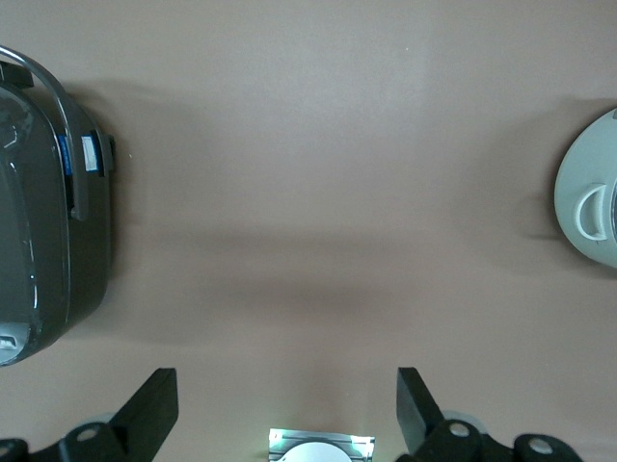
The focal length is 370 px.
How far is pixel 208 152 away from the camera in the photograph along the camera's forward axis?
569 millimetres

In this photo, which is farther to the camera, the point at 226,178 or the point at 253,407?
the point at 253,407

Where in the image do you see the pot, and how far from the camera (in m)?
[577, 172], 0.512 m

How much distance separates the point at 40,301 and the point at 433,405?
1.601 ft

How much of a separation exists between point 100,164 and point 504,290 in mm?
653

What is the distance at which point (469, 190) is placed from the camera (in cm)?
57.9

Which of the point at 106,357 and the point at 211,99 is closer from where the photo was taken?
the point at 211,99

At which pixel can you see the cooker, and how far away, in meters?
(48, 241), 0.437 meters

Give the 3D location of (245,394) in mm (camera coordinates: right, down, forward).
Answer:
(-117, 282, 660)

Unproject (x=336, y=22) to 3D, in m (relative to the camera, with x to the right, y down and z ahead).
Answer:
(0.036, -0.304, 0.529)

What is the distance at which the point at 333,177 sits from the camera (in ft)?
1.890

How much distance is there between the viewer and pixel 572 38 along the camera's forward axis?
532mm

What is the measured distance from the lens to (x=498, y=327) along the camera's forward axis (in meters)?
0.630

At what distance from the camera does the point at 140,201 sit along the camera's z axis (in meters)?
0.586

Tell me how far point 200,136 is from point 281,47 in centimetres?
17.6

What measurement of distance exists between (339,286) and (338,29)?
15.28 inches

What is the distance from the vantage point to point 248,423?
0.673m

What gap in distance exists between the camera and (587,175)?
0.495m

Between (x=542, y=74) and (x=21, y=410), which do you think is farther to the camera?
(x=21, y=410)
